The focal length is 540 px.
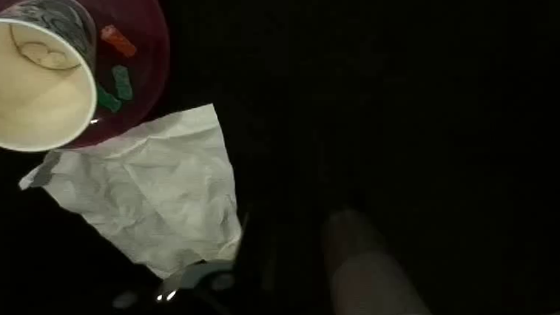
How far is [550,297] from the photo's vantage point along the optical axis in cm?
71.9

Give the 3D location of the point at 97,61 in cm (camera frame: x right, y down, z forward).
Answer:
(-14.8, -7.9, 45.7)

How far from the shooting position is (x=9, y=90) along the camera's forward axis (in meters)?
0.400

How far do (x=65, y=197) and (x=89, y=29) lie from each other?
177mm

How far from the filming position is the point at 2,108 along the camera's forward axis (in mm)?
384

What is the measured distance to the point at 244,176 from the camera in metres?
0.542

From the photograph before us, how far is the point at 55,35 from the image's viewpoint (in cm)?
34.7

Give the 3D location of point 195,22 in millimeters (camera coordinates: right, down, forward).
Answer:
(-69, -111, 456)

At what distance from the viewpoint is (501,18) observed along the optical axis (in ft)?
1.619

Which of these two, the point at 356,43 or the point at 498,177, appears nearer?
the point at 356,43

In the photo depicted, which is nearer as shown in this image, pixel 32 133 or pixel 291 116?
pixel 32 133

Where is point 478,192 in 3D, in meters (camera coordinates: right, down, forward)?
(0.226, 0.040, 0.602)

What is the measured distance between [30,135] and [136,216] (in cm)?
18.6

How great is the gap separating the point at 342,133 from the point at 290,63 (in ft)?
0.303

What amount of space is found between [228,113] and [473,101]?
24.5 cm

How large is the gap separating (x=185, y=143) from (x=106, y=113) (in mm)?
72

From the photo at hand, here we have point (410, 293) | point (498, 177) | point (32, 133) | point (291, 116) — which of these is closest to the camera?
point (32, 133)

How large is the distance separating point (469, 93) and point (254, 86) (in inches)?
8.46

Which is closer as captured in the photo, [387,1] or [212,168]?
[387,1]

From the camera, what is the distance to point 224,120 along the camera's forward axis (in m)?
0.506

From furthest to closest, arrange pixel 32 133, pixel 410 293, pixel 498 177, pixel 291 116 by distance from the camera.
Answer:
pixel 498 177, pixel 291 116, pixel 410 293, pixel 32 133

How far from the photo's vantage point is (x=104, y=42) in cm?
44.9

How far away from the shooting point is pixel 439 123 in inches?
21.42
